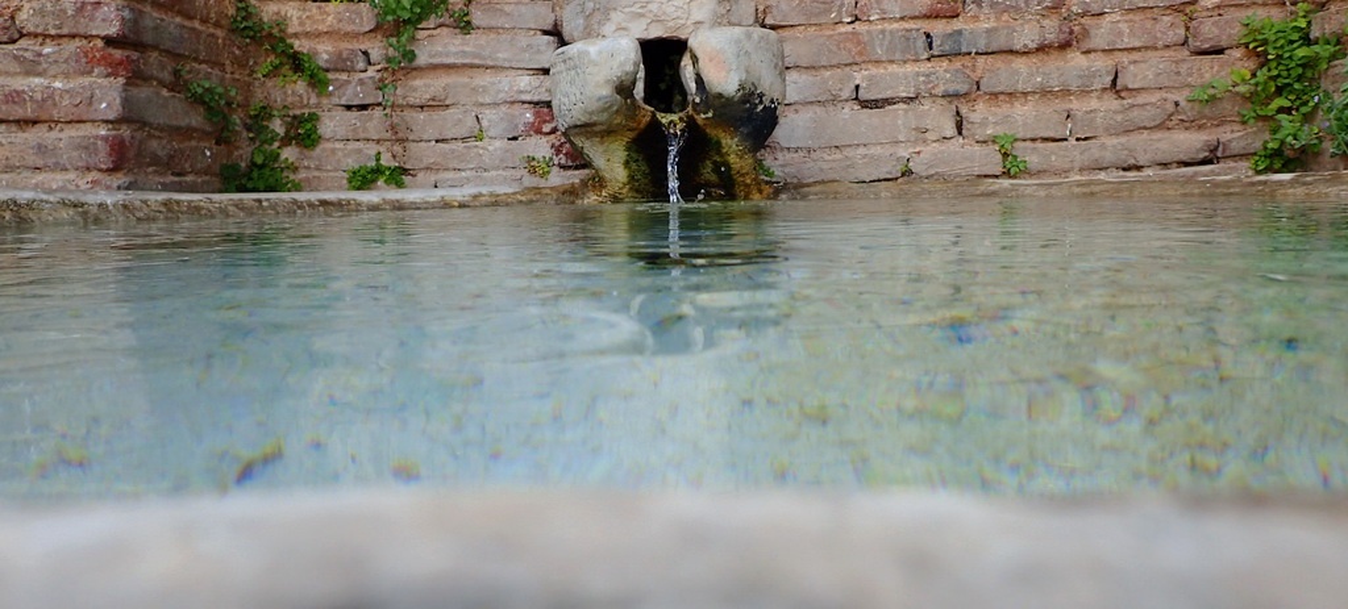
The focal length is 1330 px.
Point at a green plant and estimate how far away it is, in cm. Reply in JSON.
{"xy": [270, 150], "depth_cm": 203.3}
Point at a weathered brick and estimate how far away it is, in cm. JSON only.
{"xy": [1118, 151], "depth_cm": 195.6}
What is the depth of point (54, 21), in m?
1.70
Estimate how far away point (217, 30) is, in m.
1.95
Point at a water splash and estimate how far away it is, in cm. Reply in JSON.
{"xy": [674, 147], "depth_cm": 185.6}
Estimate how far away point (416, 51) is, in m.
2.01
